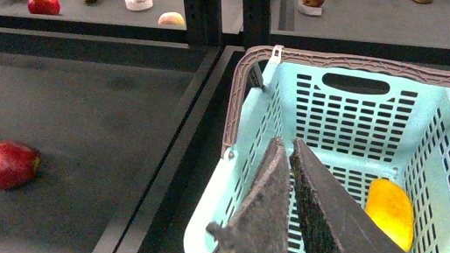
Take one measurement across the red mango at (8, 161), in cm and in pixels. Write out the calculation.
Physical span ≈ 8.0 cm
Edges: (8, 141), (8, 189)
Span in the image = 189 - 141 = 48 px
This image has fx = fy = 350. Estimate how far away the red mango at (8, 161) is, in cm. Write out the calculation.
Distance = focal length × physical span / span in the image = 350 × 8.0 / 48 = 58.3 cm
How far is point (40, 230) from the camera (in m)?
0.519
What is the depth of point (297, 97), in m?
0.614
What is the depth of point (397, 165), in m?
0.613
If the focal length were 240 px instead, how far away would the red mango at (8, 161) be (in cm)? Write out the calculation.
Distance = focal length × physical span / span in the image = 240 × 8.0 / 48 = 40.0 cm
